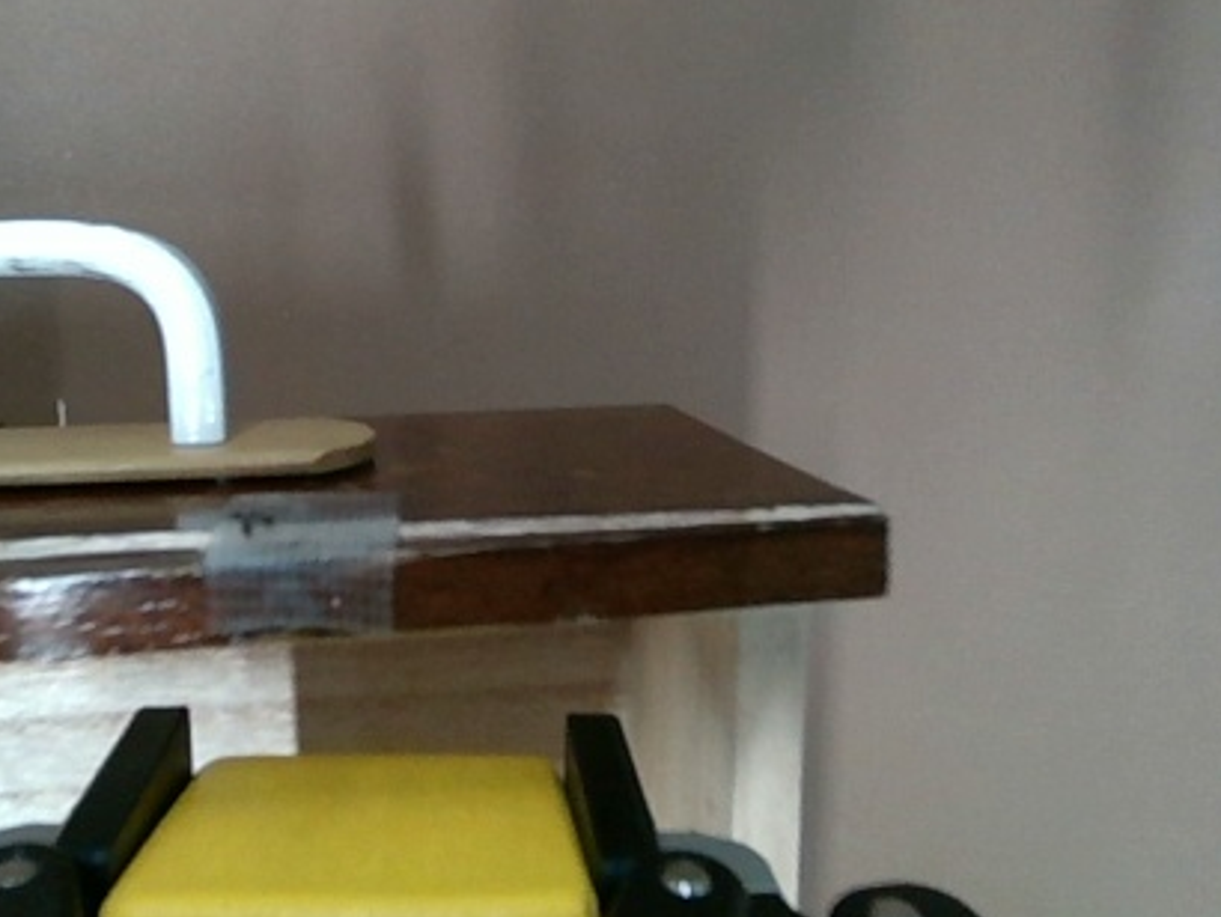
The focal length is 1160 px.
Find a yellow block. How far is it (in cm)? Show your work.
Position in the image: (317, 909)
Edge pixels: (102, 911), (597, 911)
Apparent span = 597 - 102 = 495 px
Actual span ≈ 5.0 cm
Depth = focal length × actual span / apparent span = 1160 × 5.0 / 495 = 11.7 cm
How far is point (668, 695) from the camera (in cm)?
19.2
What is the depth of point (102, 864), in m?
0.123
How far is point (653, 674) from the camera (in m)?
0.198
